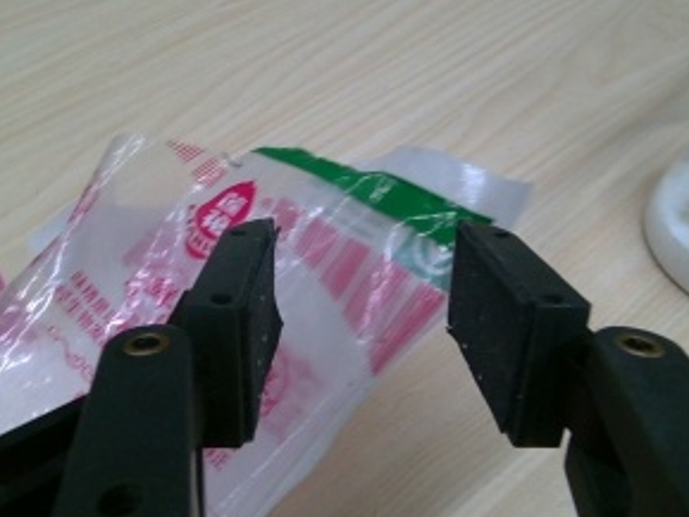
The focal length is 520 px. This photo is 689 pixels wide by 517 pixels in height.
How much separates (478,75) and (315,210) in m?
0.172

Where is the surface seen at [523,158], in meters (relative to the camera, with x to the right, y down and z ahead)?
(0.085, -0.047, 0.248)

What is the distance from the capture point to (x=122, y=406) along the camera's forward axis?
0.060 m

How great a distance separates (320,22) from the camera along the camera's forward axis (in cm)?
30.5

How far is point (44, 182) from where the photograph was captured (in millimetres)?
244

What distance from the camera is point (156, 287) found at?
0.152 metres

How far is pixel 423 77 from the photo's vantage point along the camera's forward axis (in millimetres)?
279

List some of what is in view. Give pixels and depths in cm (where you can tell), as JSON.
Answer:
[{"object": "plastic bag", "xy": [303, 263]}, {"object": "counter", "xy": [5, 84], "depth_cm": 28.2}]

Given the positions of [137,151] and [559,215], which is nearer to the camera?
[137,151]

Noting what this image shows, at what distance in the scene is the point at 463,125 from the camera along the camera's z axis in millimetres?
260

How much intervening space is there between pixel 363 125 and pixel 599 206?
0.116 metres

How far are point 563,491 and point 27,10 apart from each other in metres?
0.386

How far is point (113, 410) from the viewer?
59 millimetres

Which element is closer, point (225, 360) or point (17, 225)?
point (225, 360)

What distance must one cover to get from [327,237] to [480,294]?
0.063 meters

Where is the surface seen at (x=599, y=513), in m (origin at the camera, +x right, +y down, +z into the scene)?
(0.033, 0.033, 0.067)

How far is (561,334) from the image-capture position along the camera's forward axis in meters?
0.078
